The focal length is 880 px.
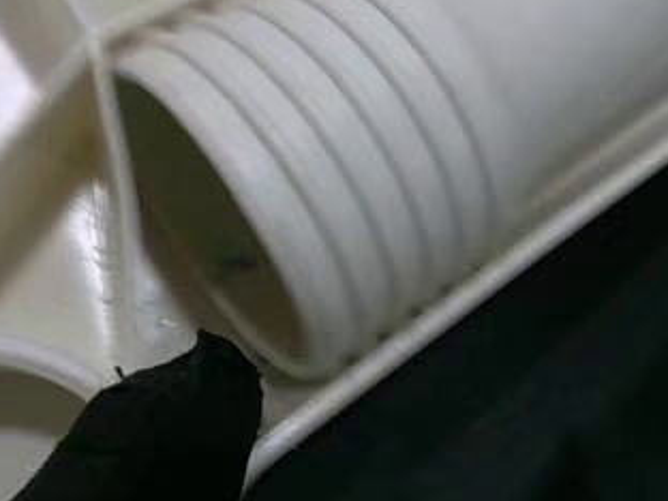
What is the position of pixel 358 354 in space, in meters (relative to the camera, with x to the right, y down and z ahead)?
(0.004, 0.015, 0.130)

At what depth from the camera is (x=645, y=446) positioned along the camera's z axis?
17.1 cm

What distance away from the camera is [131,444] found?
0.078 m

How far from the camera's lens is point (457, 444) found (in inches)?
6.26

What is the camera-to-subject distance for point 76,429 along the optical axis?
8.4 cm

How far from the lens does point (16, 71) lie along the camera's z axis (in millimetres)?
137

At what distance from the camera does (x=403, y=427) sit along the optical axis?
156 millimetres

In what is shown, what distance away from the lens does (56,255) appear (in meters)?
0.136

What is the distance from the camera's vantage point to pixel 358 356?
0.429ft

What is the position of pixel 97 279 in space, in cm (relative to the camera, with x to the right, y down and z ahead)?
(-3.5, 0.4, 13.6)

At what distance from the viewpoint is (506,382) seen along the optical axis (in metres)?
0.163

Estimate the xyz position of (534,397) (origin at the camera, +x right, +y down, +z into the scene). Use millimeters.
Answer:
(38, 28, 165)
